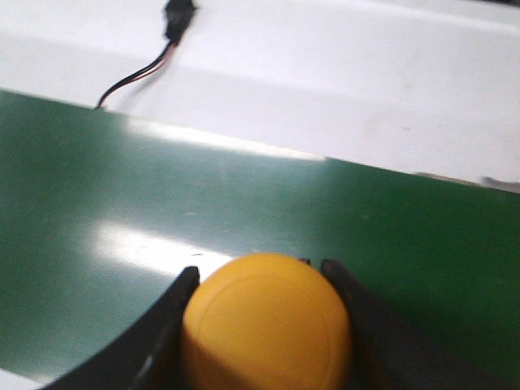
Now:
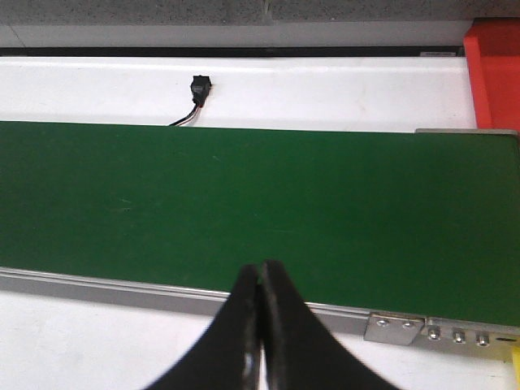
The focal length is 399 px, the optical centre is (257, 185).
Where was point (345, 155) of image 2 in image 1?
[370, 209]
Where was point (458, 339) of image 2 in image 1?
out of view
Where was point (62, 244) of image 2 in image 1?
out of view
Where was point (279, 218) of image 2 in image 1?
hidden
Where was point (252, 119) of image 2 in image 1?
[246, 78]
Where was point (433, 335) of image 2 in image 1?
out of view
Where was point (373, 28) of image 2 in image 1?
out of view
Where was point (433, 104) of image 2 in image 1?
[513, 94]
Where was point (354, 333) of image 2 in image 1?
out of view
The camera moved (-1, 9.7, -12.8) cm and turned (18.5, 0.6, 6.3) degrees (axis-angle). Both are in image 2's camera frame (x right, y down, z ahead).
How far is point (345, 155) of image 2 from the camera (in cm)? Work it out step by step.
Same point in image 1: (370, 209)
Lens distortion: small
Corrected for the turn = (370, 209) rotated by (-18.5, -0.6, -6.3) degrees = (383, 331)
Shift in y = 331 - 155 = 176 px
Pixels from centre = 331 - 185 = 146 px
Depth = (focal length * move down - pixels from centre * move ahead) / shift = (399 * 9.7 - 146 * (-12.8)) / 176 = (3870.3 - (-1868.8)) / 176 = 5739.1 / 176 = 32.6 cm
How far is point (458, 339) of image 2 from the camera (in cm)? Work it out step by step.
Same point in image 1: out of view, so can't triangulate
Estimated depth: about 25.4 cm
